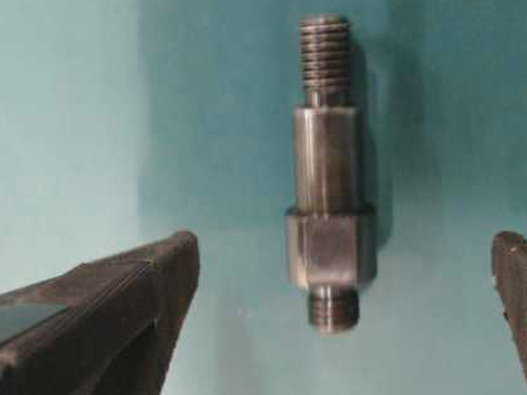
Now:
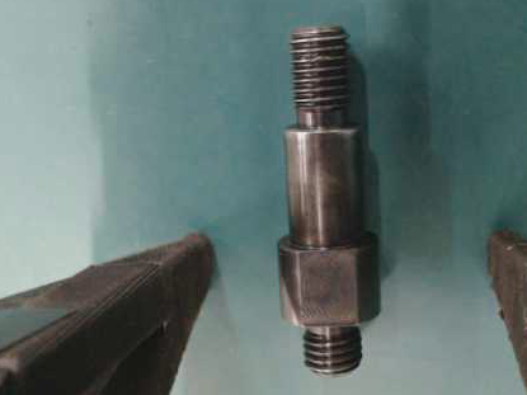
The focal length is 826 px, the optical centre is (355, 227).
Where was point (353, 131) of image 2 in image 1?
[354, 110]
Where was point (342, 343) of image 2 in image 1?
[341, 303]
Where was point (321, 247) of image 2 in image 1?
[325, 214]
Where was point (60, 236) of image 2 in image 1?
[87, 204]
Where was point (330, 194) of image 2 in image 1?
[333, 167]
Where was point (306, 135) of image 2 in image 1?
[312, 113]
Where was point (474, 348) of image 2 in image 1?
[462, 312]
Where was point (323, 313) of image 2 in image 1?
[325, 274]
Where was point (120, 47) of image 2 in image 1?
[145, 33]
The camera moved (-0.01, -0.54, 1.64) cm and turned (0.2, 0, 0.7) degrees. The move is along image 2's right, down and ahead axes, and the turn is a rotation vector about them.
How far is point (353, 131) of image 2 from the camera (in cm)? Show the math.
In image 1: (354, 110)
Lens distortion: small
Corrected for the turn = (354, 110) rotated by (-0.2, 0, -0.7) degrees = (353, 113)
Disparity in y = 113 - 131 = -18 px
Pixels from centre = 113 - 227 = -114 px
Depth = (focal length * move down - pixels from centre * move ahead) / disparity = (826 * (-0.54) - (-114) * 1.64) / (-18) = (-446.04 - (-186.96)) / (-18) = -259.08 / (-18) = 14.4 cm
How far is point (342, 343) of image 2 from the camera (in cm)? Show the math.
In image 1: (341, 303)
Lens distortion: small
Corrected for the turn = (341, 303) rotated by (-0.2, 0, -0.7) degrees = (342, 306)
Disparity in y = 306 - 343 = -37 px
Pixels from centre = 306 - 227 = 79 px
Depth = (focal length * move down - pixels from centre * move ahead) / disparity = (826 * (-0.54) - 79 * 1.64) / (-37) = (-446.04 - 129.56) / (-37) = -575.6 / (-37) = 15.6 cm
